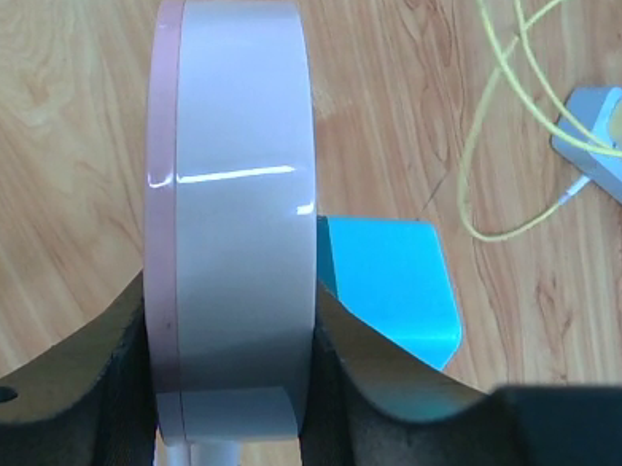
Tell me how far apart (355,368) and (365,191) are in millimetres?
242

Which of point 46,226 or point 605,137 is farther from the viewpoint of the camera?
point 605,137

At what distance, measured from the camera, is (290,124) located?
3.98 inches

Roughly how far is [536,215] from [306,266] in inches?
13.13

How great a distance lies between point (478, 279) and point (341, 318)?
11.57 inches

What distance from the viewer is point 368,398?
72 mm

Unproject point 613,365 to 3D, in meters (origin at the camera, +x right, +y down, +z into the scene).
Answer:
(0.220, 0.096, 0.487)

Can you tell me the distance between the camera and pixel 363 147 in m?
0.317

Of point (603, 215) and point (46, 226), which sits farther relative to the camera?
point (603, 215)

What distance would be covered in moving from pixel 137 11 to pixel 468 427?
0.234 metres

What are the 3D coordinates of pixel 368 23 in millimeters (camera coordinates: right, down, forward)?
(28, -103, 302)

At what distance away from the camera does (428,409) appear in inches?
2.60

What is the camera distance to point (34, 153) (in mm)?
228

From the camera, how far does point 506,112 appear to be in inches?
14.52

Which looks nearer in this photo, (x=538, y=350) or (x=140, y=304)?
(x=140, y=304)

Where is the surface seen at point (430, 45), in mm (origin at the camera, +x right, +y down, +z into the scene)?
(62, -98, 326)

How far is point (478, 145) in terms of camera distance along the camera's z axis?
0.362 meters

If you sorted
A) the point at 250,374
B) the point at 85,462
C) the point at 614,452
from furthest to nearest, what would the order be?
the point at 250,374, the point at 85,462, the point at 614,452

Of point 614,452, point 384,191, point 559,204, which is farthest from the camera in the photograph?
point 559,204

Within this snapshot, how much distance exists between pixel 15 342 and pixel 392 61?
0.221 meters

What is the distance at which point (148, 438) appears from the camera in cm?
11.3

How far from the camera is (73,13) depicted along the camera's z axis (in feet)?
0.737

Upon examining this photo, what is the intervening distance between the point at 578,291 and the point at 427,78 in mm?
204
